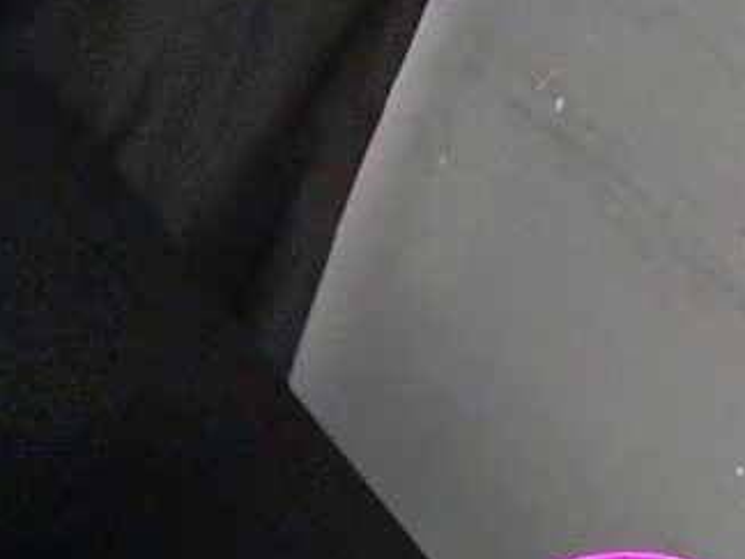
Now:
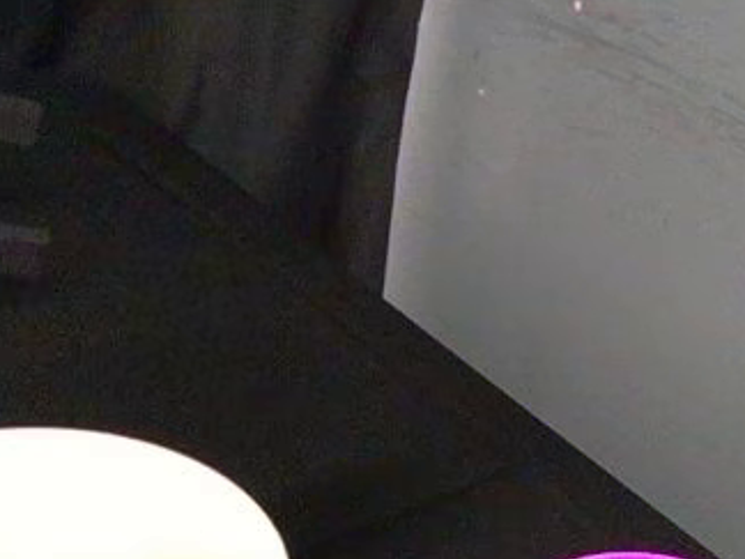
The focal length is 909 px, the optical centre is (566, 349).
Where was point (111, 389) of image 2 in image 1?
out of view
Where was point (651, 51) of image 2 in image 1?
[626, 171]
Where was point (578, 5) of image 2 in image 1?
[560, 103]
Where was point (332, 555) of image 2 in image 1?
out of view
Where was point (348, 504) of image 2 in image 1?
out of view
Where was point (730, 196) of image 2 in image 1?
[675, 336]
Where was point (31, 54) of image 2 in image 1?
out of view
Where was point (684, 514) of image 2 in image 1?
out of view
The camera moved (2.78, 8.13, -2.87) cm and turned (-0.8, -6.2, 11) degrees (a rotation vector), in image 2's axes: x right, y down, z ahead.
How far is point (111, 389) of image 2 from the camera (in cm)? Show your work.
Match in image 1: out of view, so can't triangulate
Estimated depth ~ 44.5 cm
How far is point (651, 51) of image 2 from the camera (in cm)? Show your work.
Match in image 1: (626, 171)
Lens distortion: small
Corrected for the turn = (626, 171) rotated by (0.8, 6.2, -11) degrees = (689, 138)
Shift in y = 138 - 51 = 87 px
Pixels from centre = 138 - 349 = -211 px
Depth = (focal length * move down - pixels from centre * move ahead) / shift = (909 * 8.13 - (-211) * (-2.87)) / 87 = (7390.17 - 605.57) / 87 = 6784.6 / 87 = 78.0 cm
